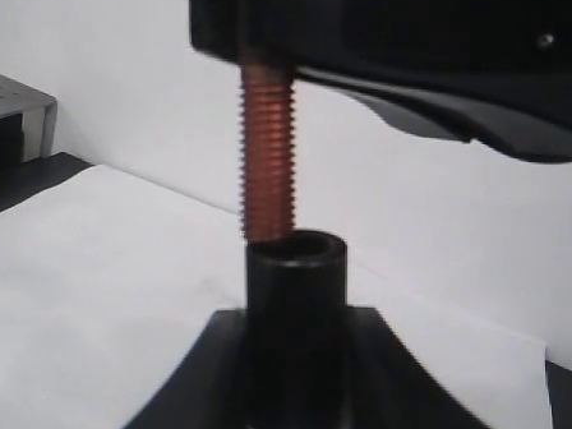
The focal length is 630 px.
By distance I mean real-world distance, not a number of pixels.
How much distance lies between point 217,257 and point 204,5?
59.2 cm

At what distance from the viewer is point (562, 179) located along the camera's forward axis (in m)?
0.626

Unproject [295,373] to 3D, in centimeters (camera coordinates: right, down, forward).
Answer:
(0.2, 2.6, 10.7)

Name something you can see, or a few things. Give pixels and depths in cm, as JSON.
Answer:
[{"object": "sleeve", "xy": [293, 333], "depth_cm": 10.5}]

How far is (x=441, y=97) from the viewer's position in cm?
11.3

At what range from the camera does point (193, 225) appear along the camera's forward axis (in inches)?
28.97

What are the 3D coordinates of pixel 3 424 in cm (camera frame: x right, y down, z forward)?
(-19.0, 14.1, 43.8)

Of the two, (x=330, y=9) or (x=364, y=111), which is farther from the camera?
(x=364, y=111)

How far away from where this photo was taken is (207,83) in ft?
2.371

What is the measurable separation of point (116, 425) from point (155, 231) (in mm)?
273

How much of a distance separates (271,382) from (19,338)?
1.494ft

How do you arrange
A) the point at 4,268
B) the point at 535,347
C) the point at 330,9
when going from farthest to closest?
1. the point at 535,347
2. the point at 4,268
3. the point at 330,9

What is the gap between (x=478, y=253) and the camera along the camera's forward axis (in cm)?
68.7

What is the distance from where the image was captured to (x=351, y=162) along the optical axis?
696 mm

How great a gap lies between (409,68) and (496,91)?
17 mm

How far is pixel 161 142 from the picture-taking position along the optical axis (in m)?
0.778

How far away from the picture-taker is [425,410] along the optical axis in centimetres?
8.2

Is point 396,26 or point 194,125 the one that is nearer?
point 396,26
